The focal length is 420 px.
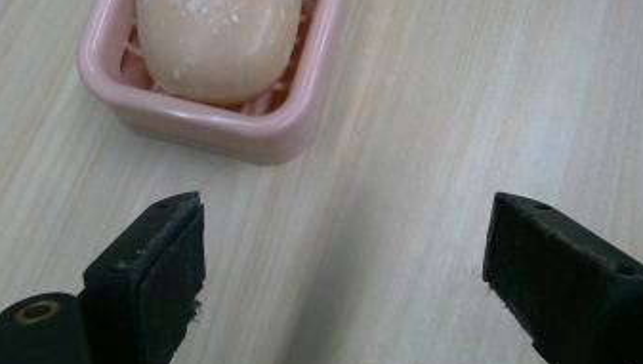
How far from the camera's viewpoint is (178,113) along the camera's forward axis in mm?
139

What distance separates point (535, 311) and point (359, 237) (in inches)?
3.35

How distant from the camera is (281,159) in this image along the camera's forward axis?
0.532 feet

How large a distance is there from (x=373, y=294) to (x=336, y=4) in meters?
0.108

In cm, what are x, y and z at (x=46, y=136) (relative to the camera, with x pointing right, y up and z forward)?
(-11.4, 1.9, 16.8)

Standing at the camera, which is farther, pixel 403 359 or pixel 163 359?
pixel 403 359

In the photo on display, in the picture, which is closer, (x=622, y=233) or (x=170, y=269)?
(x=170, y=269)

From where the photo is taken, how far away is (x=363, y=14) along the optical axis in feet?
0.603

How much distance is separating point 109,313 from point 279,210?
10.2 centimetres

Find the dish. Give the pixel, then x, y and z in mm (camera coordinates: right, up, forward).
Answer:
(220, 126), at (-34, 19, 139)

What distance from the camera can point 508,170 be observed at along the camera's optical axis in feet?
0.563

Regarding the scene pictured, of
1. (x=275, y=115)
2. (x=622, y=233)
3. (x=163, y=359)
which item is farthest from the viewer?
(x=622, y=233)

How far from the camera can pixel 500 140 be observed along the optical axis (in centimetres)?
17.4

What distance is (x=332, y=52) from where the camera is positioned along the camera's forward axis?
0.179 metres

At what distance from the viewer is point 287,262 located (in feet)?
0.529

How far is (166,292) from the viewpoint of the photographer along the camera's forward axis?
0.075m

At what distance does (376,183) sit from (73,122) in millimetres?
128

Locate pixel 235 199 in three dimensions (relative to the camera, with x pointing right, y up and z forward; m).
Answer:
(-0.035, -0.007, 0.165)
